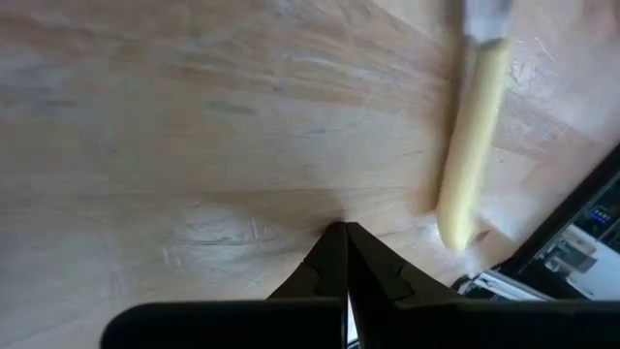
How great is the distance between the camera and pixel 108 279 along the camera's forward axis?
0.227 ft

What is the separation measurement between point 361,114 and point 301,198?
0.095ft

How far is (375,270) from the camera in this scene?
6.9cm

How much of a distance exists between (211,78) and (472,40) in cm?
8.1

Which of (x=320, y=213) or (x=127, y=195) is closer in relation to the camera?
(x=127, y=195)

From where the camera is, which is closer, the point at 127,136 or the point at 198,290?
the point at 127,136

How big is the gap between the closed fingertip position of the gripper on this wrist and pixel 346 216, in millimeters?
6

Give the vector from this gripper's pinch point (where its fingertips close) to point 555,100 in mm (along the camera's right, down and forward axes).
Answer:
(116, -59, 51)

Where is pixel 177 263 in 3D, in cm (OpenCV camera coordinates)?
(-3.3, 2.1, 7.7)

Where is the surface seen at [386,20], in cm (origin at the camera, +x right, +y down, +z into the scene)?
(1.7, -3.6, 7.2)

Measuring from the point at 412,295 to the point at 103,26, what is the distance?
67 millimetres

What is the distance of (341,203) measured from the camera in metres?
0.104

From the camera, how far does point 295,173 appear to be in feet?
0.274

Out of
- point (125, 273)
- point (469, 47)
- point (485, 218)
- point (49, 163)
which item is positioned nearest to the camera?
point (49, 163)

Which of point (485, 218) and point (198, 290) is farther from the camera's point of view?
point (485, 218)

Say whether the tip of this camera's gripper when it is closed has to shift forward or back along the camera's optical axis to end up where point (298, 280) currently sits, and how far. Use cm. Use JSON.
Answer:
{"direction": "back", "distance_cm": 4.4}

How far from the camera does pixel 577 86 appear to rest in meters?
0.166

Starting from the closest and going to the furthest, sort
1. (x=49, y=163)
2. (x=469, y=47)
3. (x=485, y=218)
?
1. (x=49, y=163)
2. (x=469, y=47)
3. (x=485, y=218)

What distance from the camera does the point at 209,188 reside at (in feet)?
0.231

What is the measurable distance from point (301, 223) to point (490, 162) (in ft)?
0.382

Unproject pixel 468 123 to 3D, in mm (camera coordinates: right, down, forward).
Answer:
(53, -19, 107)

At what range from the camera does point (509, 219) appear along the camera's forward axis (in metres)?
0.247

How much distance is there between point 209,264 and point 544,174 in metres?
0.255

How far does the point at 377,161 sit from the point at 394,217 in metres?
0.040

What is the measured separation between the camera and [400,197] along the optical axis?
12.5 centimetres

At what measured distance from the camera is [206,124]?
0.062 m

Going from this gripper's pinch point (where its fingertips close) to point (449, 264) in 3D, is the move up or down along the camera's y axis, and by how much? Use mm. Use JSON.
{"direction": "down", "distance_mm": 42}
